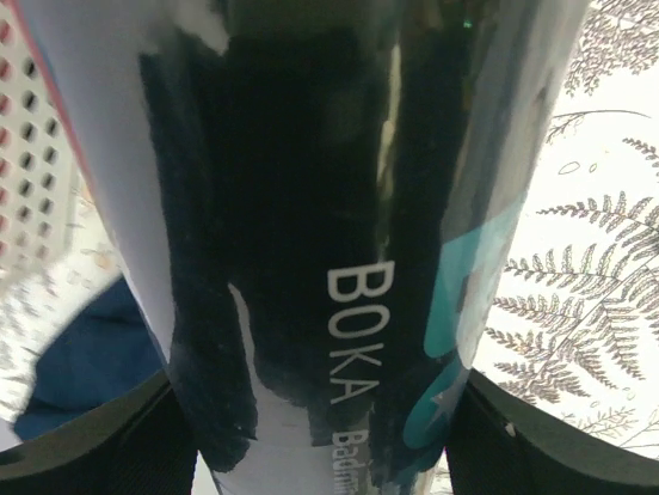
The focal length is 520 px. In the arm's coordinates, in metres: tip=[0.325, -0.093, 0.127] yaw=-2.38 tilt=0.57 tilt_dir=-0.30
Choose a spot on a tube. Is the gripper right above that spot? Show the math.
Tube: pixel (306, 134)
Spot straight below the gripper: (324, 357)
Error right in the picture ≈ 0.021 m (as if seen from straight overhead; perspective puts the point's pixel left of the landing spot)
Error up in the picture ≈ 0.068 m
Picture right, in the arm's axes = (cos(yaw), sin(yaw)) = (cos(-2.38), sin(-2.38)) = (-0.724, -0.690)
Picture up, in the arm's axes = (-sin(yaw), cos(yaw)) = (0.690, -0.724)
Move = error right × picture right + error up × picture up = 0.021 × (-0.724, -0.690) + 0.068 × (0.690, -0.724) = (0.032, -0.064) m
Goal = tip + move = (0.325, -0.093) + (0.032, -0.064) = (0.357, -0.157) m
Distance to move = √(0.032² + (-0.064)²) = 0.072 m
Lined up (within 0.02 m)? 0.072 ≥ 0.02, so no
